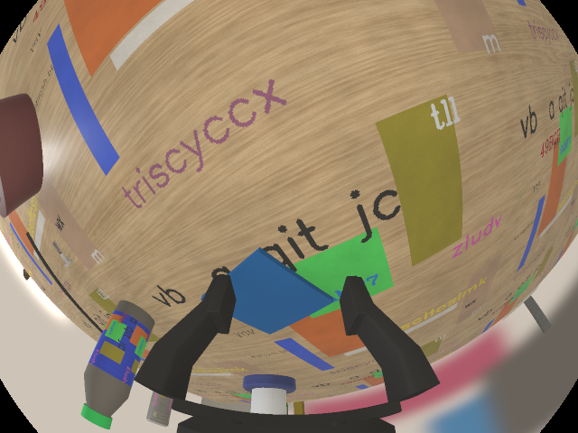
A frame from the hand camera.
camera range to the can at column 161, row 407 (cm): 24.9
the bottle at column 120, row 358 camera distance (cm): 10.9
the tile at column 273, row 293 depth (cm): 13.6
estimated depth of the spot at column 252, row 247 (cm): 12.0
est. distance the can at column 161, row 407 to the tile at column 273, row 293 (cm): 47.1
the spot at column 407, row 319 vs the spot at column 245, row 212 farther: spot at column 407, row 319
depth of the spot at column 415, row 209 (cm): 10.9
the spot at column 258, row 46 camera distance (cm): 6.7
